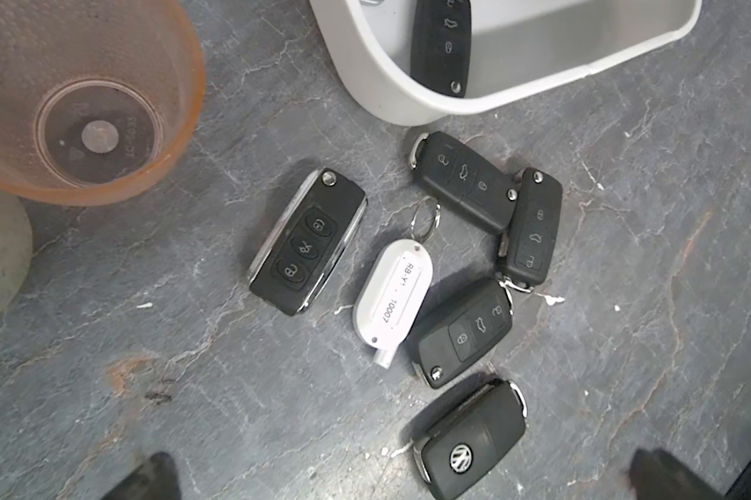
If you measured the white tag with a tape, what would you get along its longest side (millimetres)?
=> 54
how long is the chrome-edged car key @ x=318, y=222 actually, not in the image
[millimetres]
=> 65
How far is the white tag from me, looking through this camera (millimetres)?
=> 245
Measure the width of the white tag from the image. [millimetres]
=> 30
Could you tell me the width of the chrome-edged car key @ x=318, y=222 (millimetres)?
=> 32
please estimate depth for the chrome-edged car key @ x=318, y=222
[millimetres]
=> 224
